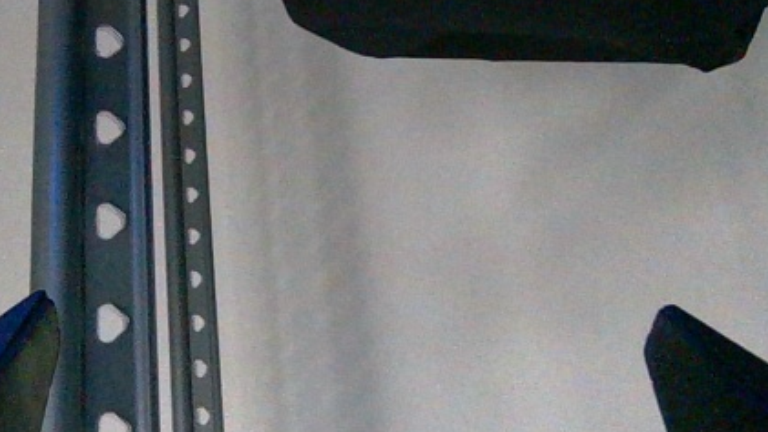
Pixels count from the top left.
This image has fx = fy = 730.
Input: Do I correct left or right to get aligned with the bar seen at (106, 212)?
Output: Left.
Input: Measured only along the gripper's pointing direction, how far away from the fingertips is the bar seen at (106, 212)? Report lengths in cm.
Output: 25.0cm.
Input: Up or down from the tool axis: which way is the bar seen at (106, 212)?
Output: Down.
